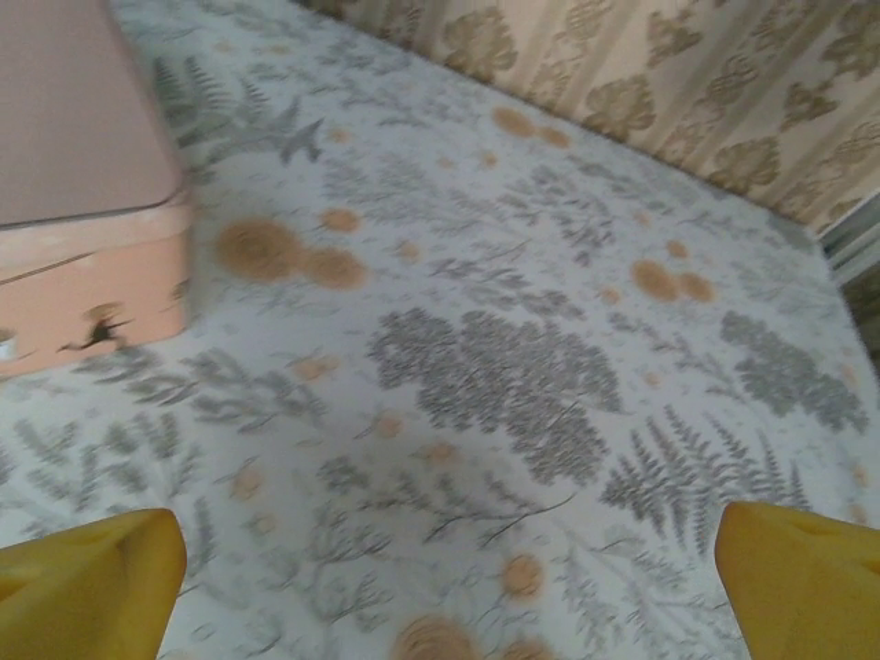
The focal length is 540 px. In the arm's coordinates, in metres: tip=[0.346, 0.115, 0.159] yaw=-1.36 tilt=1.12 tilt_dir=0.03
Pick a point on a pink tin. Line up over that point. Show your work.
Pink tin: pixel (96, 213)
Going straight down, the gripper lands at: (322, 643)
Gap right in the image ≈ -0.100 m
Gap up in the image ≈ 0.108 m
Image right, in the arm's axes = (cos(yaw), sin(yaw)) = (cos(-1.36), sin(-1.36)) = (0.209, -0.978)
Image up, in the arm's axes = (-sin(yaw), cos(yaw)) = (0.978, 0.209)
Move = gap right × image right + gap up × image up = -0.100 × (0.209, -0.978) + 0.108 × (0.978, 0.209) = (0.085, 0.120) m
Goal = tip + move = (0.346, 0.115) + (0.085, 0.120) = (0.431, 0.235) m
Length of the move = √(0.085² + 0.120²) = 0.147 m
Lined up before moving (within 0.02 m)? 0.147 ≥ 0.02, so no
